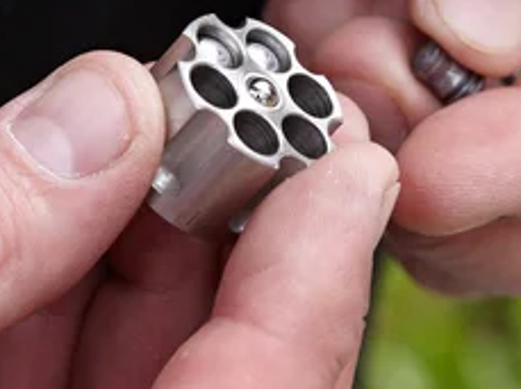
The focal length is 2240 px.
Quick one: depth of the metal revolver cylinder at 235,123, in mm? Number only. 294
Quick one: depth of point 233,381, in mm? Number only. 270
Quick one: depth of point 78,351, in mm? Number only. 321
